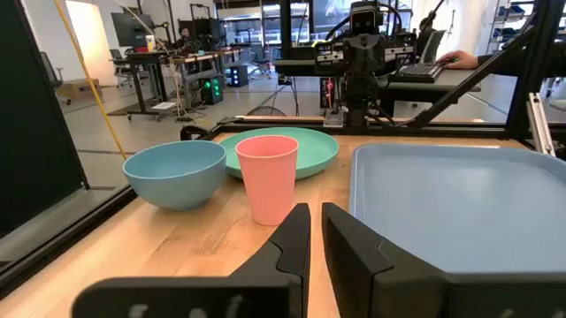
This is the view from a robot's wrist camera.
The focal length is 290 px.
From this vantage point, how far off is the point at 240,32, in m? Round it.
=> 4.66 m
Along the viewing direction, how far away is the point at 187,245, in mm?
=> 358 mm
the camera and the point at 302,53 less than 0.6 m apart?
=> no
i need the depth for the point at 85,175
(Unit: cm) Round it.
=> 227 cm
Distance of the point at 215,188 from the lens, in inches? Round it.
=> 17 in
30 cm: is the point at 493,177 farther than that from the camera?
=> yes
